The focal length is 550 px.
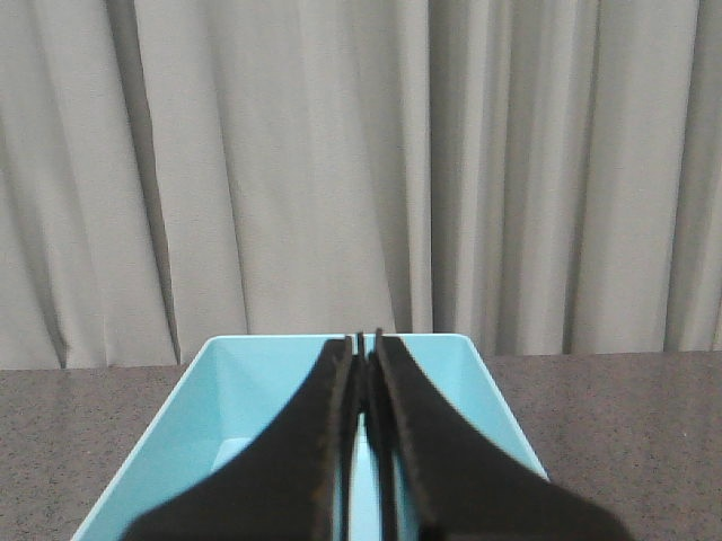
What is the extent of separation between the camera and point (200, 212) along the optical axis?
0.64 metres

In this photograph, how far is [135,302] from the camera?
66.5cm

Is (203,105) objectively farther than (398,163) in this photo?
No

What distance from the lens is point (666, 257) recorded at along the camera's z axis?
0.70m

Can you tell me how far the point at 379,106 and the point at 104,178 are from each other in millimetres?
322

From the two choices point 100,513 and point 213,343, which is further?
point 213,343

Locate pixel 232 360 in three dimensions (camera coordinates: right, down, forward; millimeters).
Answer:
(-119, 106, 512)

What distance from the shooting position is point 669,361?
0.70 meters

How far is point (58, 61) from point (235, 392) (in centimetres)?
39.3

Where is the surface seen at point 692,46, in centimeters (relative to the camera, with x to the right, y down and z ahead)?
(36.9, -22.2, 62.3)

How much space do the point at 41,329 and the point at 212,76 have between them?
0.37 m

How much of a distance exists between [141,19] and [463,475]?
2.060 ft

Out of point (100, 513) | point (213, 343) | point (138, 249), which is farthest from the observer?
point (138, 249)

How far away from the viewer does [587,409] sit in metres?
0.59

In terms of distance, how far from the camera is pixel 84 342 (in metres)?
0.69

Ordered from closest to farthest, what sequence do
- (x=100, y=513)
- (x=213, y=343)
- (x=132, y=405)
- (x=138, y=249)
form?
1. (x=100, y=513)
2. (x=213, y=343)
3. (x=132, y=405)
4. (x=138, y=249)

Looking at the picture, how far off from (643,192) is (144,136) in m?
0.59

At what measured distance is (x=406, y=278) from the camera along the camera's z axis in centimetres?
70.5

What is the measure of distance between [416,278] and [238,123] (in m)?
0.28

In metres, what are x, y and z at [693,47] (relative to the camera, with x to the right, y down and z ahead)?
(0.371, -0.222, 0.625)

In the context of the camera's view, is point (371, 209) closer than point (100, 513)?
No

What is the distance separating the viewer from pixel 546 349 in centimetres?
72.8

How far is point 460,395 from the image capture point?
50.3cm
